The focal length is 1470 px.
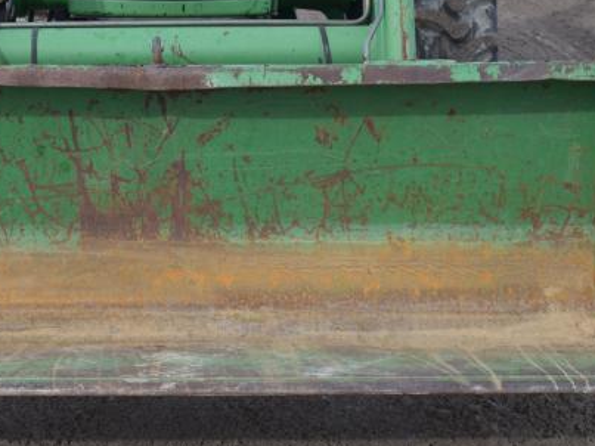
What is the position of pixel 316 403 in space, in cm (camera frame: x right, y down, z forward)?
(5, 52, 427)

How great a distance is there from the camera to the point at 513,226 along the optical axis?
4.20 m

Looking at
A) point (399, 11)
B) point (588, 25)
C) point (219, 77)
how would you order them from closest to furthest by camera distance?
1. point (219, 77)
2. point (399, 11)
3. point (588, 25)

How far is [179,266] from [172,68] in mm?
573

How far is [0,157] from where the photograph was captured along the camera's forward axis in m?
4.10

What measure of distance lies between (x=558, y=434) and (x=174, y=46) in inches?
75.3

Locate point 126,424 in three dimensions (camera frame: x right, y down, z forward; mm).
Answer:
(-480, 566, 4098)

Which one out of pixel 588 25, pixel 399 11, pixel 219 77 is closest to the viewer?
pixel 219 77

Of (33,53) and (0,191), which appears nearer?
(0,191)

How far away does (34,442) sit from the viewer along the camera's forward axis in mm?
3979

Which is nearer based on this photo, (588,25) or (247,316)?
(247,316)

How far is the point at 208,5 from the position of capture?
555 cm

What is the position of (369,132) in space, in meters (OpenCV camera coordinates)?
(0.20, -0.25, 4.15)

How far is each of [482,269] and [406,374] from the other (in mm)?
721

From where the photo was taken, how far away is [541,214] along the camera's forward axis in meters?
4.20

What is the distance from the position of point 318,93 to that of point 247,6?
158 centimetres

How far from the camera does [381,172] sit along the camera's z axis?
4.18 meters

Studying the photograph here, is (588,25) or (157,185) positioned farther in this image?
(588,25)

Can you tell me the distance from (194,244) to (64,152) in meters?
0.45

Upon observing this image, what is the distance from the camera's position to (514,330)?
4034mm

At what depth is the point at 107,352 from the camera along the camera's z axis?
367 centimetres

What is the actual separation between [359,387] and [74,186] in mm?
1143

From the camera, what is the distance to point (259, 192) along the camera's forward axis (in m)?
4.17
